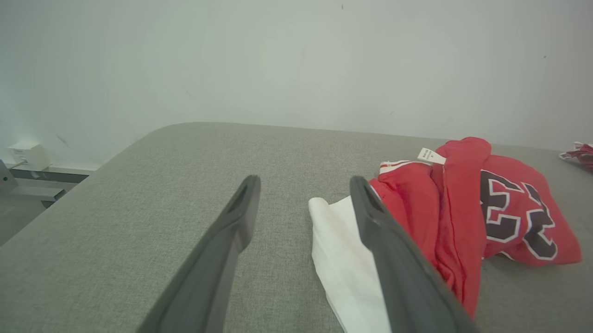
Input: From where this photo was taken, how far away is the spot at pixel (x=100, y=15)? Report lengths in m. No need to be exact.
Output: 0.54
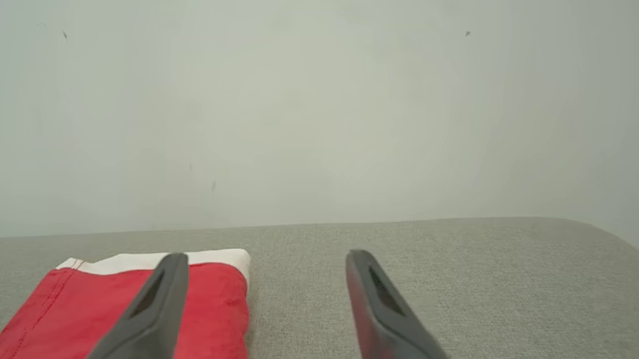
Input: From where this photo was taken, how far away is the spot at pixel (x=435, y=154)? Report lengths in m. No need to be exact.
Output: 0.64
